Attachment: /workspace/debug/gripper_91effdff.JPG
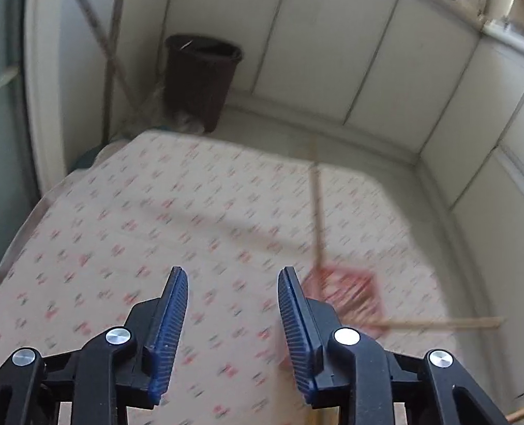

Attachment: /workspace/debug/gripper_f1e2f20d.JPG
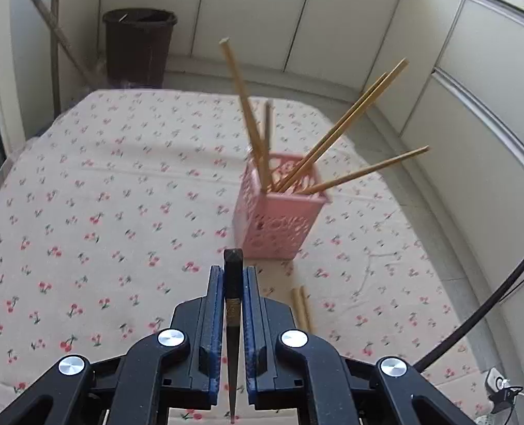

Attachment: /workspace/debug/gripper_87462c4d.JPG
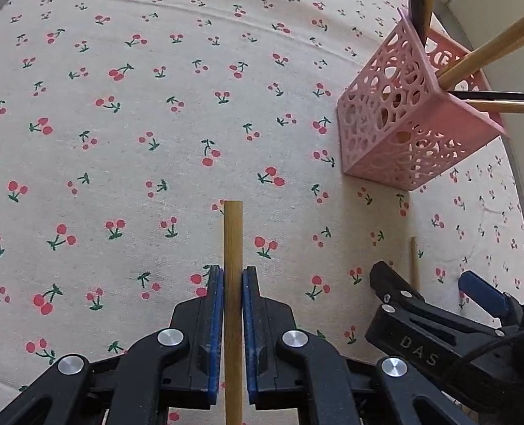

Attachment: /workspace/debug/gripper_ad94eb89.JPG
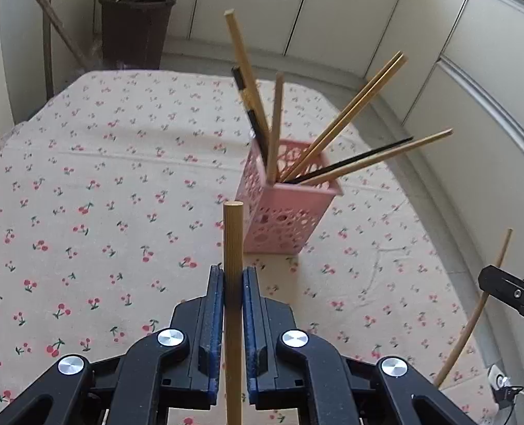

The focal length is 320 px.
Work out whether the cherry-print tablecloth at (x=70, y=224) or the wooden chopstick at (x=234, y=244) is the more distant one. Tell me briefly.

The cherry-print tablecloth is farther.

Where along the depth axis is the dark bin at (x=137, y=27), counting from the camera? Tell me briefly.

Somewhere near 78.8 cm.

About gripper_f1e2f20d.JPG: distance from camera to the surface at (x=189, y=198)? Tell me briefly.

Close to 39.9 cm.

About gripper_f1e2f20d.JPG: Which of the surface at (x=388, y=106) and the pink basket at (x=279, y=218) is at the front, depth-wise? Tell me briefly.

The pink basket at (x=279, y=218) sits closer.

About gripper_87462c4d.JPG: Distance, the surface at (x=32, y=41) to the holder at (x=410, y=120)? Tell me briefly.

Somewhere around 27.2 cm.

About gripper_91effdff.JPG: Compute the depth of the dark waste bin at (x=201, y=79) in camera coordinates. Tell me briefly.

89.0 cm or so.

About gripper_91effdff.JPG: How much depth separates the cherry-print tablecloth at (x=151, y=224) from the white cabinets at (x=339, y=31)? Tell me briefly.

60.9 cm more distance.

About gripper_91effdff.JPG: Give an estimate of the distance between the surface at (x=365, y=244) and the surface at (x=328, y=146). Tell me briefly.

87.0 cm

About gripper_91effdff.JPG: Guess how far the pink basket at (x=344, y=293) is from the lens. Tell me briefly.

I'd estimate 31.4 cm.

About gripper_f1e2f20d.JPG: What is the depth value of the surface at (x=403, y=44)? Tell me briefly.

Approximately 107.4 cm.

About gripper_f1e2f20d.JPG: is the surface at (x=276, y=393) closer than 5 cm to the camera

no

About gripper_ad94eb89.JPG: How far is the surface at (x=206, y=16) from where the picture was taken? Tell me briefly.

About 104.1 cm from the camera.

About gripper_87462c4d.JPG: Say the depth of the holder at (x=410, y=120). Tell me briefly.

15.6 cm or so.

